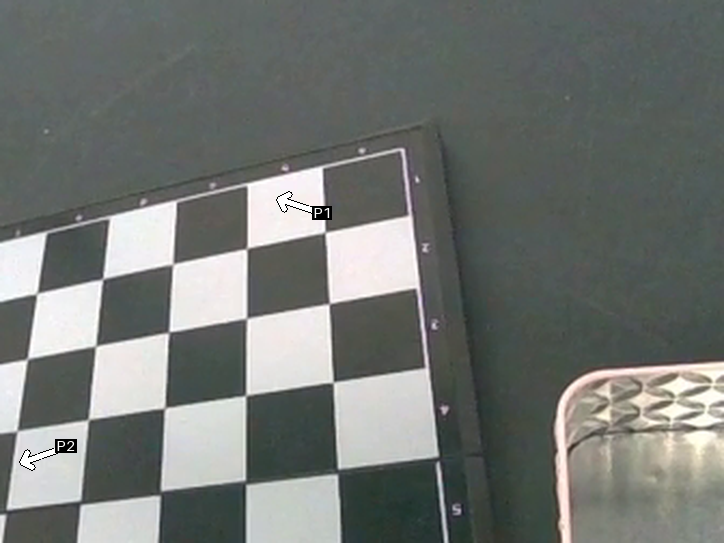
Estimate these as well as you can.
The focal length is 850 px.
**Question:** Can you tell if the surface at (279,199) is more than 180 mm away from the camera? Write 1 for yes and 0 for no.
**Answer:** 1

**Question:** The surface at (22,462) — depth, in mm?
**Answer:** approximately 299 mm

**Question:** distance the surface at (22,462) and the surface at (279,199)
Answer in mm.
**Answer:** approximately 142 mm

